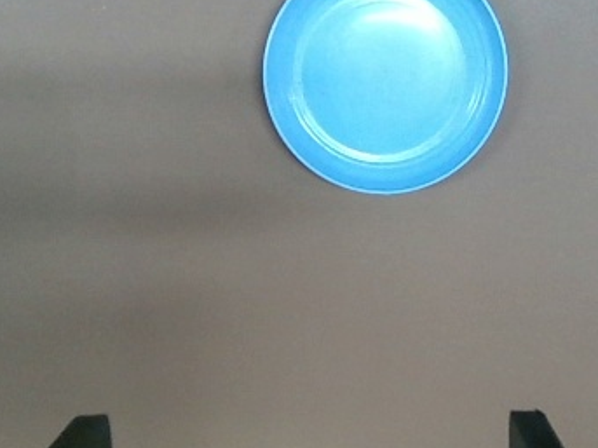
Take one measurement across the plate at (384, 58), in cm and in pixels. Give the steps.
Real size ≈ 19.7 cm
Edges: (264, 71), (506, 71)
Apparent size = 506 - 264 = 242 px
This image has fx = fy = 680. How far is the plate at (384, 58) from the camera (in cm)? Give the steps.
Depth = focal length × real size / apparent size = 680 × 19.7 / 242 = 55.4 cm
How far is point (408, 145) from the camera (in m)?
0.577
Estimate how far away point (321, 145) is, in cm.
57.2
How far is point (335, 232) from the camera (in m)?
0.602
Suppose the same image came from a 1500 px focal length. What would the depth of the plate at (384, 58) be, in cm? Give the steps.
Depth = focal length × real size / apparent size = 1500 × 19.7 / 242 = 122.1 cm
